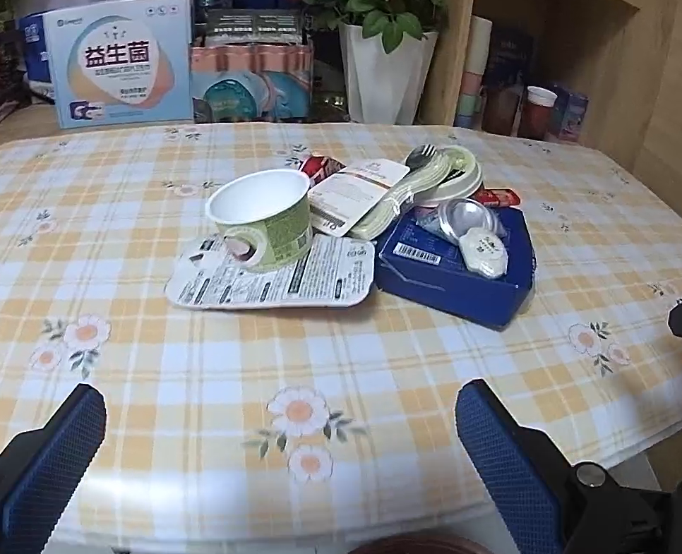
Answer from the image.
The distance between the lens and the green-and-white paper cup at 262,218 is 312 millimeters.
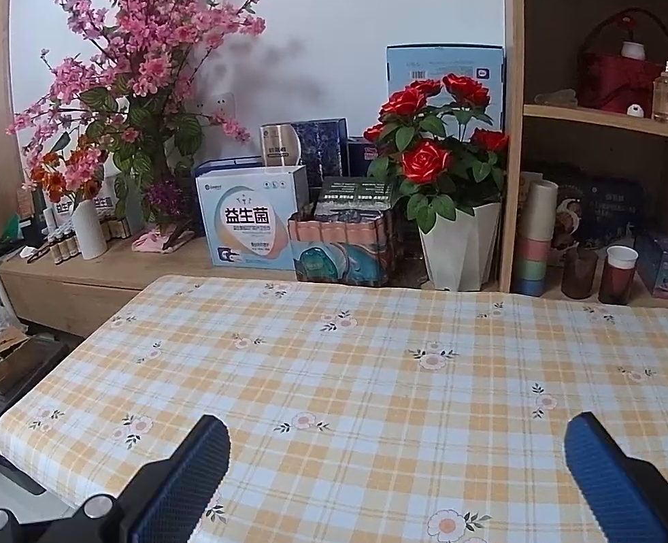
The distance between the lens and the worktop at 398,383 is 568 millimeters.
